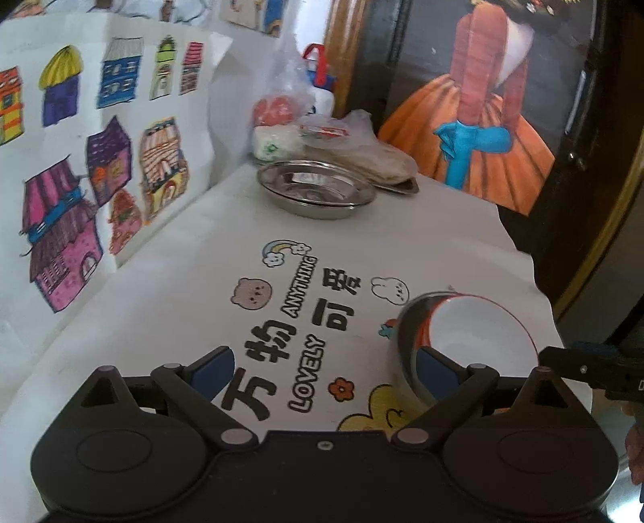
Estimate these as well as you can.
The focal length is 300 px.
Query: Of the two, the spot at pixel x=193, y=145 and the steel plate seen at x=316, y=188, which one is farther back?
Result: steel plate seen at x=316, y=188
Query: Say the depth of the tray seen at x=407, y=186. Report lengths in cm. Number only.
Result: 51.7
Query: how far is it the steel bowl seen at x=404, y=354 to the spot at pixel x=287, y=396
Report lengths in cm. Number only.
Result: 8.3
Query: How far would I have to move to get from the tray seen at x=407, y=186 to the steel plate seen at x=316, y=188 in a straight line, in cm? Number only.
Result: 18.7
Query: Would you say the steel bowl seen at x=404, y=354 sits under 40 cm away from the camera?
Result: Yes.
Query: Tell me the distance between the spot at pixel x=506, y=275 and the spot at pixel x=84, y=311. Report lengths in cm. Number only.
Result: 49.7
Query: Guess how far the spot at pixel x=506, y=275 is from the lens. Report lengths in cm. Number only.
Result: 37.3
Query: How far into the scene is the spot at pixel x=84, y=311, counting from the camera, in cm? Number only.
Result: 19.4
